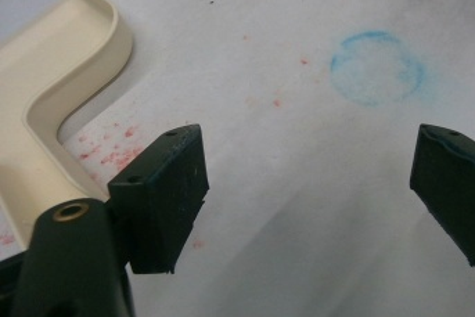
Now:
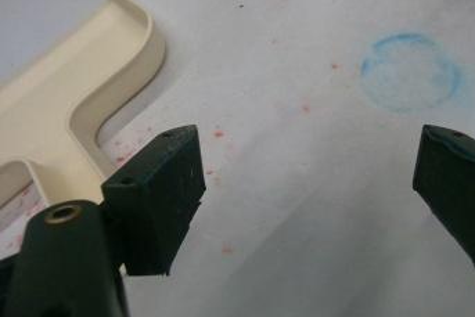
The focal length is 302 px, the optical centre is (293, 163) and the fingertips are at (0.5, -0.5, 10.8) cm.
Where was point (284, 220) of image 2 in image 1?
[264, 215]
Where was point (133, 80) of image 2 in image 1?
[98, 75]
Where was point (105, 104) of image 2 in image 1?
[68, 99]
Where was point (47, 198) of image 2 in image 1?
[3, 197]
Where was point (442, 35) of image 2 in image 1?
[406, 33]
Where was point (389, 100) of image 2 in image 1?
[357, 94]
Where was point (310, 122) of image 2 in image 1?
[281, 116]
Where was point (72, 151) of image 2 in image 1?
[31, 148]
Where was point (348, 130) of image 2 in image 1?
[318, 124]
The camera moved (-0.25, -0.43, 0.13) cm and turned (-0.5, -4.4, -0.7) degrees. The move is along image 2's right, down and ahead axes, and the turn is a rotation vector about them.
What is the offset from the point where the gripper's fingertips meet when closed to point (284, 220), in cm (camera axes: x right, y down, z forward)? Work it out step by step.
In image 1: (264, 215)
Lens distortion: small
With the camera's turn undone = (264, 215) rotated by (0.5, 4.4, 0.7) degrees = (287, 212)
Shift in y = 212 - 220 = -8 px, too small to triangulate
Depth by eye ~ 12.7 cm
Right of the camera = (x - centre x) * depth / focal length = (284 - 293) * 12.7 / 302 = -0.4 cm
Down from the camera = (y - centre y) * depth / focal length = (220 - 163) * 12.7 / 302 = 2.4 cm
From the fingertips = (right, down, depth) - fingertips = (-0.4, 2.4, 12.7) - (0.5, -0.5, 10.8) = (-0.9, 2.9, 1.9) cm
If I closed now, would that point be between the fingertips? no
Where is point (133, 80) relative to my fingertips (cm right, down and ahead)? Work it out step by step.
In image 1: (98, 75)
Lens distortion: small
With the camera's turn undone = (98, 75) rotated by (0.5, 4.4, 0.7) degrees = (130, 74)
Shift in y = 74 - 80 = -6 px, too small to triangulate
Depth by eye ~ 17.0 cm
Right of the camera = (x - centre x) * depth / focal length = (133 - 293) * 17.0 / 302 = -9.0 cm
Down from the camera = (y - centre y) * depth / focal length = (80 - 163) * 17.0 / 302 = -4.7 cm
From the fingertips = (right, down, depth) - fingertips = (-9.0, -4.7, 17.0) - (0.5, -0.5, 10.8) = (-9.5, -4.2, 6.2) cm
If I closed now, would that point be between the fingertips? no
